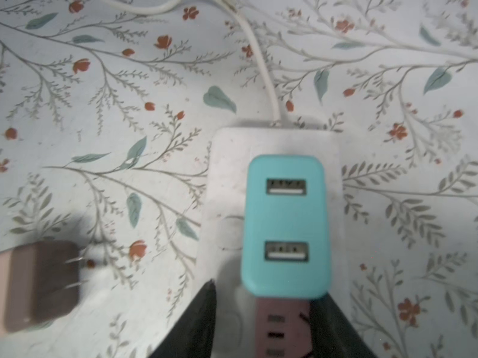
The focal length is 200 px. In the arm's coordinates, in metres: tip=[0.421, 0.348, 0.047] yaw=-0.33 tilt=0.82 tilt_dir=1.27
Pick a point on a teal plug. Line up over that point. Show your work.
Teal plug: pixel (287, 243)
Spot straight below the gripper: (261, 290)
Offset right in the image ≈ 0.010 m
Offset up in the image ≈ 0.017 m
Image right, in the arm's axes = (cos(yaw), sin(yaw)) = (cos(-0.33), sin(-0.33)) = (0.946, -0.324)
Image up, in the arm's axes = (-sin(yaw), cos(yaw)) = (0.324, 0.946)
Move = offset right × image right + offset up × image up = 0.010 × (0.946, -0.324) + 0.017 × (0.324, 0.946) = (0.015, 0.013) m
New position = tip + move = (0.421, 0.348) + (0.015, 0.013) = (0.436, 0.361) m
Length of the move = √(0.015² + 0.013²) = 0.01985 m
Lined up before moving (within 0.02 m)? 0.01985 < 0.02, so yes
